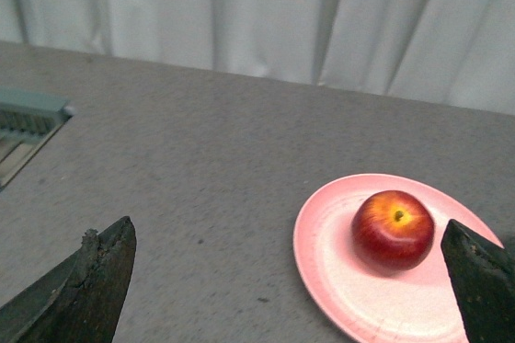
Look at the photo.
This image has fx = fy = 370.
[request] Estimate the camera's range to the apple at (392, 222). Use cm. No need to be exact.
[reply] 35 centimeters
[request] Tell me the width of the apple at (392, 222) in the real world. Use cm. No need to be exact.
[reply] 7 centimeters
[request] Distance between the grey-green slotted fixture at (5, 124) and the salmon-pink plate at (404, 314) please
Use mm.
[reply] 669 millimeters
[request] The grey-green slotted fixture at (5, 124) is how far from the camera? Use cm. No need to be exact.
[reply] 63 centimeters
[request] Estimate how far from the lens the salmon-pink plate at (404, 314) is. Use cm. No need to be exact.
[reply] 35 centimeters
